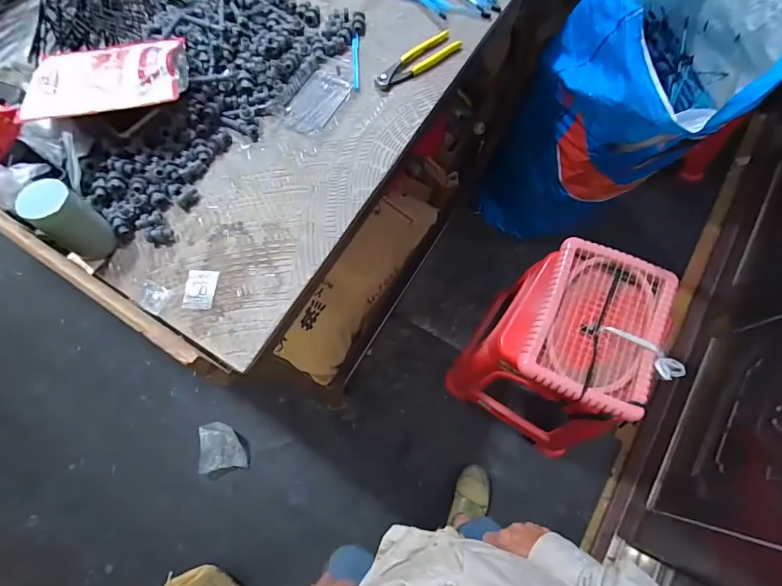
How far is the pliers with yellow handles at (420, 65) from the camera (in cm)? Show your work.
Endpoints: (377, 89), (460, 41)
Physical span ~ 16.4 cm
Apparent span = sqrt((460 - 377)**2 + (89 - 41)**2) = 96 px
Focal length ~ 400 px
Distance from the camera = focal length * physical span / apparent span = 400 * 16.4 / 96 = 68.3 cm
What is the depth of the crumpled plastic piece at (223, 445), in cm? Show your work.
Endpoints: (214, 422), (214, 472)
Physical span ~ 15.1 cm
Apparent span = 472 - 422 = 50 px
Distance from the camera = focal length * physical span / apparent span = 400 * 15.1 / 50 = 120.8 cm
